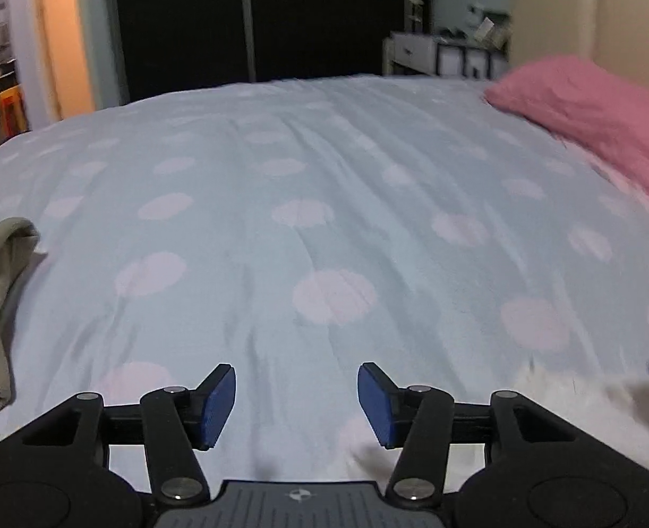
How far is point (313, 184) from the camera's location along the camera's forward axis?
1.654 feet

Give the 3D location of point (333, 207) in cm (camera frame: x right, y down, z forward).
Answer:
(1.0, -6.5, 45.3)

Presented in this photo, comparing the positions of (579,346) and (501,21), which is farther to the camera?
(501,21)

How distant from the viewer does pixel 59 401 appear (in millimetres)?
221

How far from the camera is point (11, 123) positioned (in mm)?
2514

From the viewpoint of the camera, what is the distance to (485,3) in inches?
58.94

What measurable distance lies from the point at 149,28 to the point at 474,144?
6.024 ft

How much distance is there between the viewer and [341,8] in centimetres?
182.0

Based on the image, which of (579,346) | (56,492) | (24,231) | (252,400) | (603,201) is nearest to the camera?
(56,492)

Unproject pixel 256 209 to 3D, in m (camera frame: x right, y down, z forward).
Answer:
(-0.078, -0.064, 0.450)

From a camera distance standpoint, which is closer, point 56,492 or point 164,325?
point 56,492

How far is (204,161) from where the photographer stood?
586 mm

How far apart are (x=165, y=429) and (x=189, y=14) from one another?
7.144 feet

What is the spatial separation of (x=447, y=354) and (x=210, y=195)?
352 mm

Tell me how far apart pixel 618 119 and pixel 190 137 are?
0.859m

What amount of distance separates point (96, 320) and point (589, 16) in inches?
58.47

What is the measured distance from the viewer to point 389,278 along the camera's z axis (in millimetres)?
348

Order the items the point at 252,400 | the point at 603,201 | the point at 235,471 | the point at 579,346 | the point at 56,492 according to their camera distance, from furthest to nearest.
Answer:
the point at 603,201, the point at 579,346, the point at 252,400, the point at 235,471, the point at 56,492

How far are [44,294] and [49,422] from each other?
0.325 metres

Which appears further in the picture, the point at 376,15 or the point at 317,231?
the point at 376,15

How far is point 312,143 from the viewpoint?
0.641 meters

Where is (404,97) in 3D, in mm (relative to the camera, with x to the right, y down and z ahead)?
(217, -442, 972)

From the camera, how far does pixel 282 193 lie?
48.5 cm
